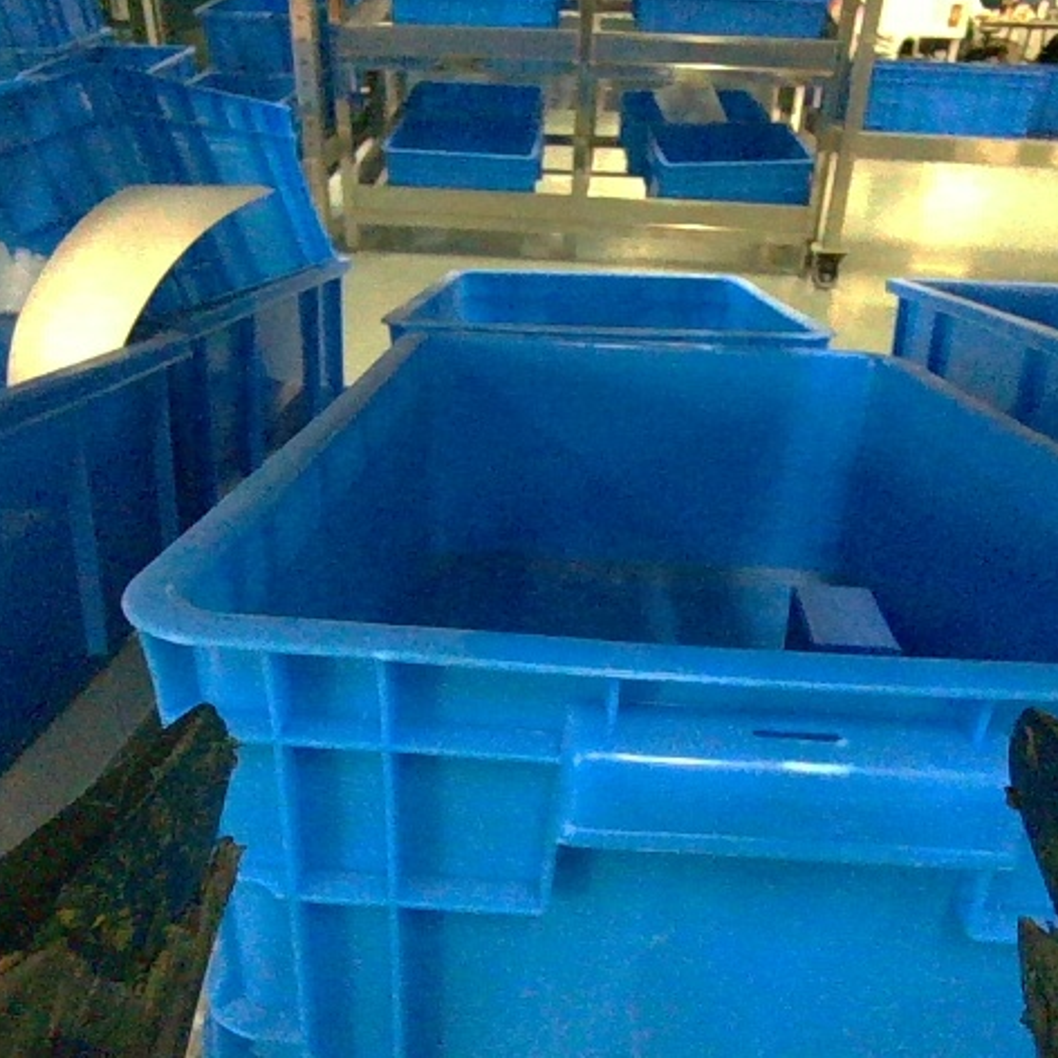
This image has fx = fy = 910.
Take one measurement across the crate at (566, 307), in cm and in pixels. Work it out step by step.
True size ≈ 32.1 cm
Edge pixels: (404, 306), (794, 310)
Size in the image = √((794 − 404)² + (310 − 306)²) = 390 px
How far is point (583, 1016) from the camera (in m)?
0.248
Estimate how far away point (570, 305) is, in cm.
101.1
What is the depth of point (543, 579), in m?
0.616
